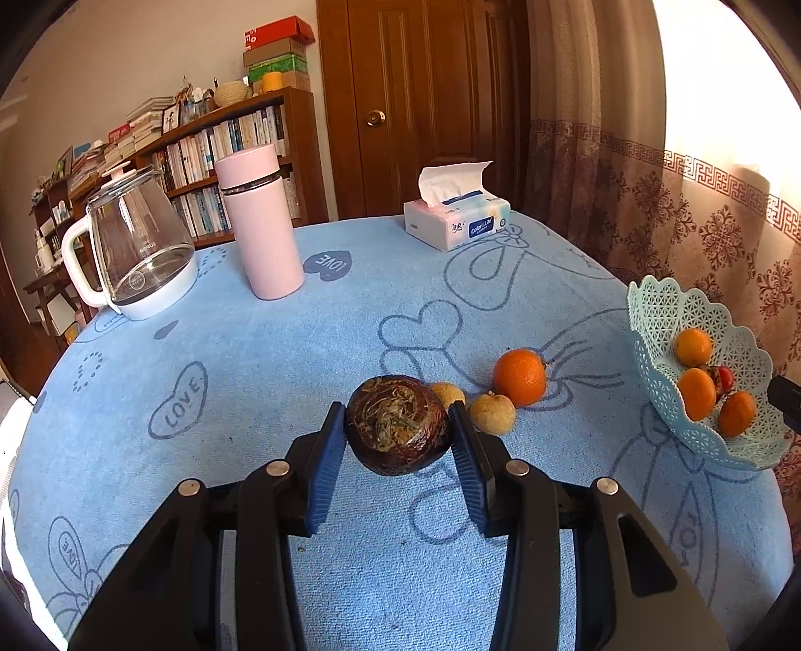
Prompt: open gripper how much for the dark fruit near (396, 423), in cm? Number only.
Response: 4

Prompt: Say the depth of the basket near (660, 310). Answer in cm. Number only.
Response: 22

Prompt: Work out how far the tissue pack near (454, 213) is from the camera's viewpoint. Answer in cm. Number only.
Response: 36

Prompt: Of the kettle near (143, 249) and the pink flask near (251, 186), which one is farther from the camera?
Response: kettle

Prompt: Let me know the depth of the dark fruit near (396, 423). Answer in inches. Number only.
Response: 4

